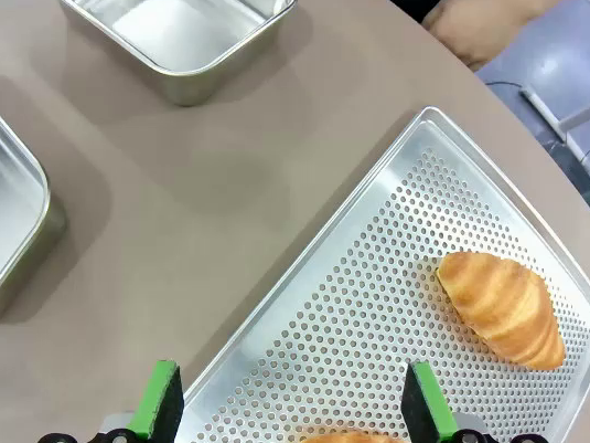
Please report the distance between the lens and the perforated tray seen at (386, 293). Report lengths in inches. 11.0
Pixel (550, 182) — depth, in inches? 13.3
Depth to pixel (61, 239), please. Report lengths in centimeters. 24.3
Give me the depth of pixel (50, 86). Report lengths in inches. 10.3
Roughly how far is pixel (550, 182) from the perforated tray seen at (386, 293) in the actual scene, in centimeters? 21.6
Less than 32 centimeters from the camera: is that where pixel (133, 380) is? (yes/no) Yes.
